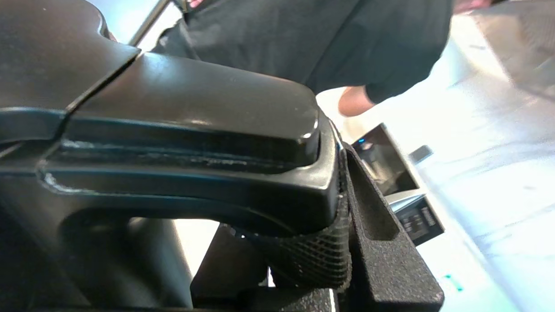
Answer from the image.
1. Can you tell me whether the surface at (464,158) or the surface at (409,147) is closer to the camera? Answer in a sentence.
When the surface at (464,158) and the surface at (409,147) are compared by distance to the camera, the closer is the surface at (464,158).
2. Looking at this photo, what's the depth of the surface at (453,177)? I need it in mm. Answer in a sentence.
The camera is separated from the surface at (453,177) by 1033 millimetres.
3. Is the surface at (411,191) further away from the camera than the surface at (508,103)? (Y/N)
N
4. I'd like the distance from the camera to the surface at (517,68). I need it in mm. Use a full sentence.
The distance between the camera and the surface at (517,68) comes out to 957 millimetres.
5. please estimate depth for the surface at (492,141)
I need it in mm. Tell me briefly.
The surface at (492,141) is at a depth of 1016 millimetres.
